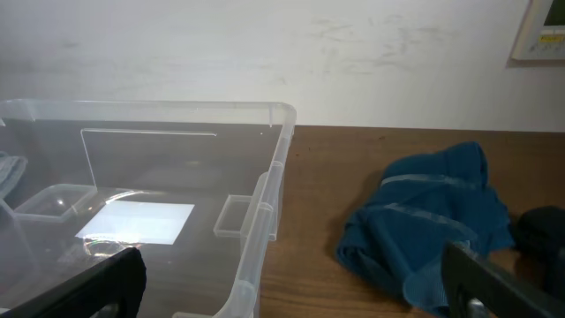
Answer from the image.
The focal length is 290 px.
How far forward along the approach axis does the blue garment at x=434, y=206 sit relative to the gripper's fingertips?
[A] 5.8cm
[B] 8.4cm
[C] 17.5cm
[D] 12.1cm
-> C
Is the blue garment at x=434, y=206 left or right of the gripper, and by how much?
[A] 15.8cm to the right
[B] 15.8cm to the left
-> A
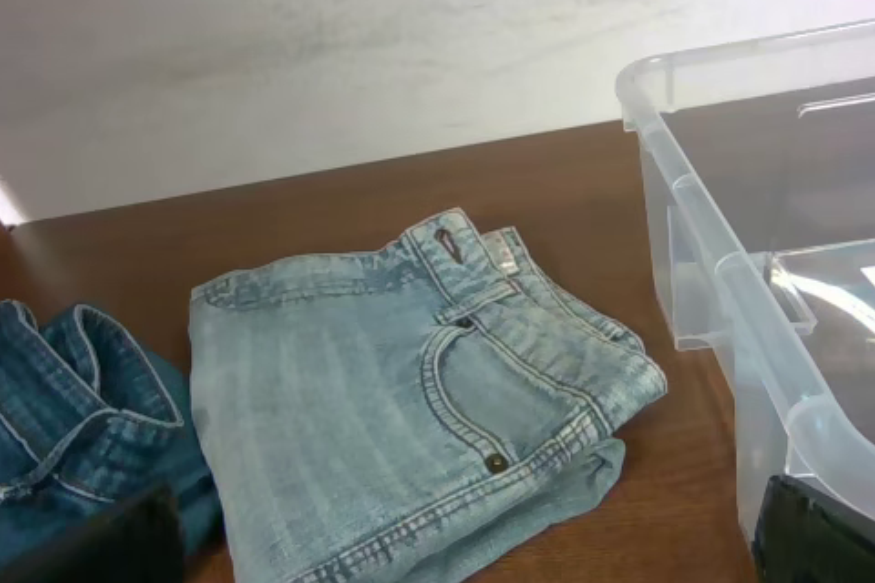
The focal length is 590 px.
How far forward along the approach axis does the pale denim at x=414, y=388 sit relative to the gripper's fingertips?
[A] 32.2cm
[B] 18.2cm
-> B
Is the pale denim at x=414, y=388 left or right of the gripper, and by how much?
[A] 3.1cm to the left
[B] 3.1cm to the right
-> A
